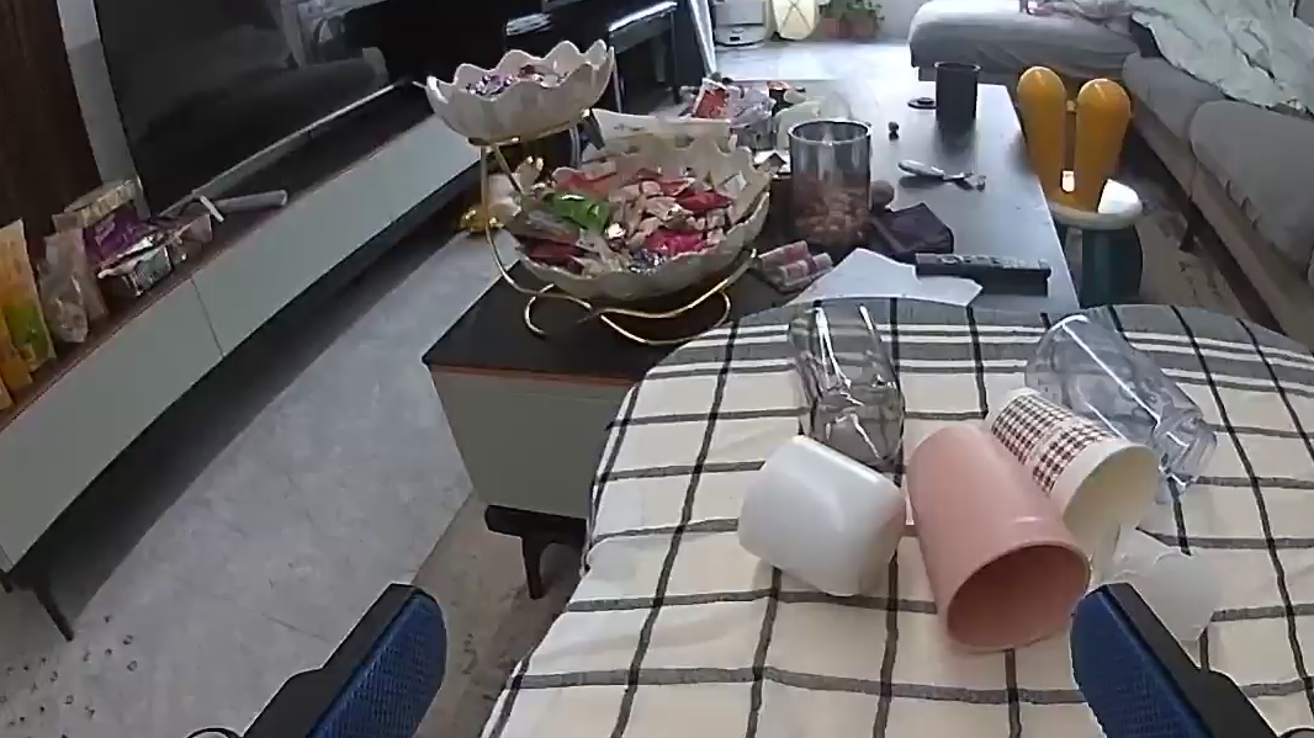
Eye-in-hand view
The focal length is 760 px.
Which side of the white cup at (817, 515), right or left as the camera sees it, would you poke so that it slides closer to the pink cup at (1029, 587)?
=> left
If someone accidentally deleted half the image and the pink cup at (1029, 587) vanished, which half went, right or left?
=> right
